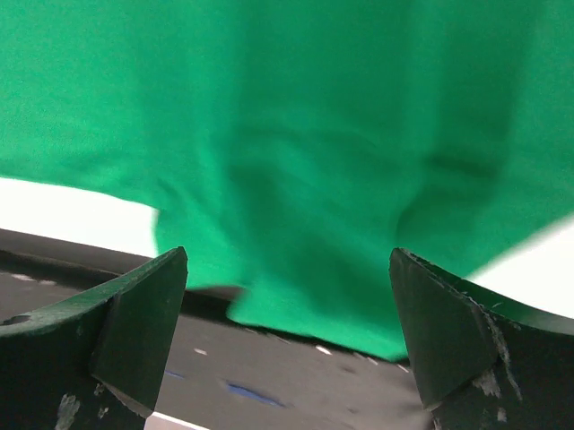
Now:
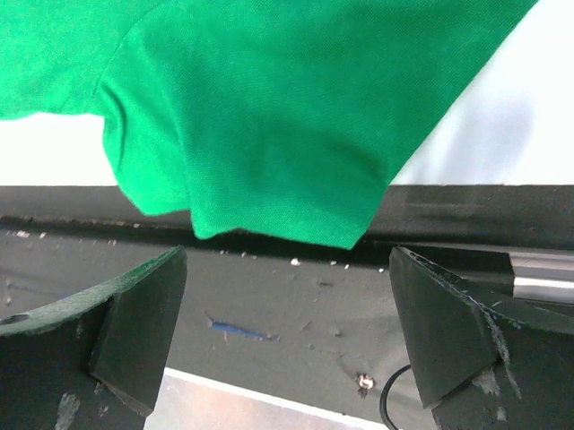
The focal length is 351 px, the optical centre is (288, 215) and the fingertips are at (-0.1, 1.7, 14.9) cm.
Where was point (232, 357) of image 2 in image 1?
[241, 416]
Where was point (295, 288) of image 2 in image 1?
[317, 368]
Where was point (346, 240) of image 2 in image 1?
[383, 351]
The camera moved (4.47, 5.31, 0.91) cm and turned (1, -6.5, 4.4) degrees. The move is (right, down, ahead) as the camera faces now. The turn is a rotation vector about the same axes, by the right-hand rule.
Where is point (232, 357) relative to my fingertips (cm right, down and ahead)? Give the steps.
In image 1: (241, 416)
Lens distortion: small
With the camera's turn undone = (241, 416) rotated by (-1, 6.5, -4.4) degrees = (297, 424)
Disparity in y = 424 - 357 = 67 px
Pixels from centre = 424 - 215 = 209 px
Depth = (focal length * move down - pixels from centre * move ahead) / disparity = (351 * 5.31 - 209 * 0.91) / 67 = (1863.81 - 190.19) / 67 = 1673.62 / 67 = 25.0 cm
Right of the camera = (x - centre x) * depth / focal length = (232 - 288) * 25.0 / 351 = -4.0 cm
Down from the camera = (y - centre y) * depth / focal length = (357 - 215) * 25.0 / 351 = 10.1 cm
Offset = (right, down, depth) - fingertips = (-4.0, 10.1, 25.0) - (-0.1, 1.7, 14.9) = (-3.9, 8.4, 10.1) cm
If I closed now, would that point be between the fingertips? no
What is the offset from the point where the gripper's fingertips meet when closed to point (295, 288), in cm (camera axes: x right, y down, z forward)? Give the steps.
In image 1: (317, 368)
Lens distortion: small
With the camera's turn undone = (317, 368) rotated by (-1, 6.5, -4.4) degrees = (370, 374)
Disparity in y = 374 - 288 = 86 px
Pixels from centre = 374 - 215 = 159 px
Depth = (focal length * move down - pixels from centre * move ahead) / disparity = (351 * 5.31 - 159 * 0.91) / 86 = (1863.81 - 144.69) / 86 = 1719.12 / 86 = 20.0 cm
Right of the camera = (x - centre x) * depth / focal length = (295 - 288) * 20.0 / 351 = 0.4 cm
Down from the camera = (y - centre y) * depth / focal length = (288 - 215) * 20.0 / 351 = 4.2 cm
Offset = (right, down, depth) - fingertips = (0.4, 4.2, 20.0) - (-0.1, 1.7, 14.9) = (0.5, 2.5, 5.1) cm
If I closed now, would that point be between the fingertips? no
